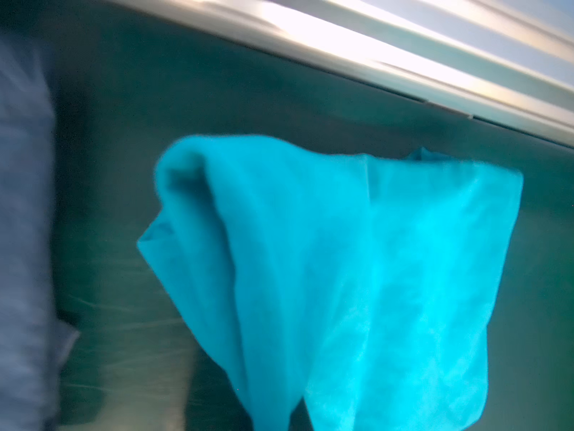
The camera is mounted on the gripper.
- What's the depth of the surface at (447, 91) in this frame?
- 19.7 centimetres
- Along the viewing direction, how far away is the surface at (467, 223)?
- 15.1 centimetres
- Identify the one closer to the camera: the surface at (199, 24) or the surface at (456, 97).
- the surface at (199, 24)
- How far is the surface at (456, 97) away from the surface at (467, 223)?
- 10.7 centimetres
